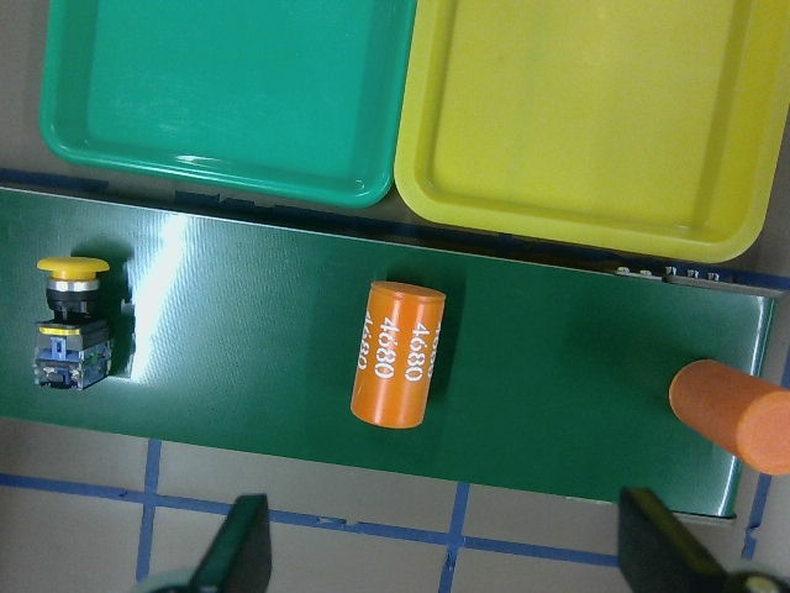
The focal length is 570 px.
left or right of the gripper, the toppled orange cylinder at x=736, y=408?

The toppled orange cylinder at x=736, y=408 is positioned to the gripper's right.

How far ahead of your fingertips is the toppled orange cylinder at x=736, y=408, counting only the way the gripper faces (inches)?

The forward offset of the toppled orange cylinder at x=736, y=408 from the gripper's fingertips along the tool axis is 5.8 inches.

